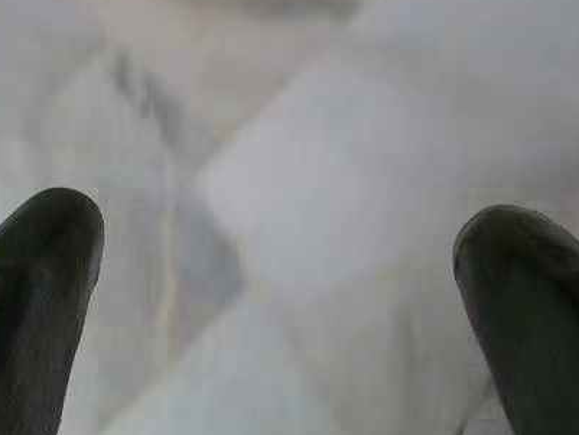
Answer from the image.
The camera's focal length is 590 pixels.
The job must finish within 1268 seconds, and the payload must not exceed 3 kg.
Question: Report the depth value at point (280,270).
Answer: 584 millimeters

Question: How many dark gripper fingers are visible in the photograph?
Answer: Two

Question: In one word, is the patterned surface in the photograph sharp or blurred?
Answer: Blurred

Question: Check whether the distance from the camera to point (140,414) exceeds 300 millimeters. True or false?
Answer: True

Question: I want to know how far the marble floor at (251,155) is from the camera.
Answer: 632 millimeters

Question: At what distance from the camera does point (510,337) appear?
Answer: 88 millimeters

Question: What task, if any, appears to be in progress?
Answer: No clear task; nothing is being gripped

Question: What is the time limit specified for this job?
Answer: 1268 seconds

